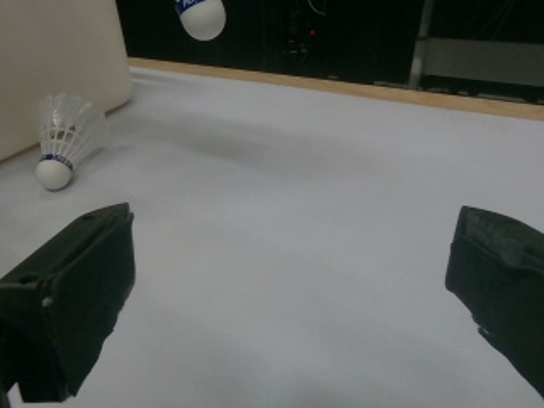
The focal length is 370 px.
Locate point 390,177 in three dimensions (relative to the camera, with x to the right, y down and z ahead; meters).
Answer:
(0.093, -0.021, 0.296)

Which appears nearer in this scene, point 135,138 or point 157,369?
point 157,369

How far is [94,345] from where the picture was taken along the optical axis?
0.232ft

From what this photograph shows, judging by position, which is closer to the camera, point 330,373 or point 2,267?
point 330,373

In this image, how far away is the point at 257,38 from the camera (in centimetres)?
183.6

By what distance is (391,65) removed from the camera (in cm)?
175.7

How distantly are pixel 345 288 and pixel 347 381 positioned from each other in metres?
0.054

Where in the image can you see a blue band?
(186, 4)

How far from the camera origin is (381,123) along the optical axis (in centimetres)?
37.6

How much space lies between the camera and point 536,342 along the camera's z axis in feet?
0.219

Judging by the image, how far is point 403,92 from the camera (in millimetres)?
494

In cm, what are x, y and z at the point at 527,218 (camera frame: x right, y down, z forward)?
(16.9, 1.0, 25.2)

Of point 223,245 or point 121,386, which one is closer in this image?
point 121,386

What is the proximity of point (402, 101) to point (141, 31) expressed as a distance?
199.4 cm

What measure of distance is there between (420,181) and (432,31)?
1629mm

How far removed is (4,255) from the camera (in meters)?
0.235

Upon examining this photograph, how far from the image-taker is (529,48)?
146.8cm

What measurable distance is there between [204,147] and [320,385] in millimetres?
241
